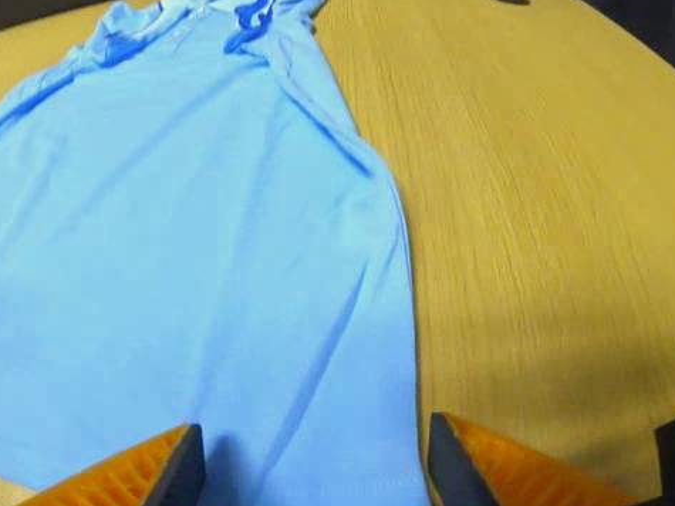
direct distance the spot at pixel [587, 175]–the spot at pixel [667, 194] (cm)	6
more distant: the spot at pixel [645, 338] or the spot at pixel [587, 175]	spot at pixel [587, 175]
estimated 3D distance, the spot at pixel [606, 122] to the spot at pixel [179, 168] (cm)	29
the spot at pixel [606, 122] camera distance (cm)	27
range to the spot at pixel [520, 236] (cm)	21
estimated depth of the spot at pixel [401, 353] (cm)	17
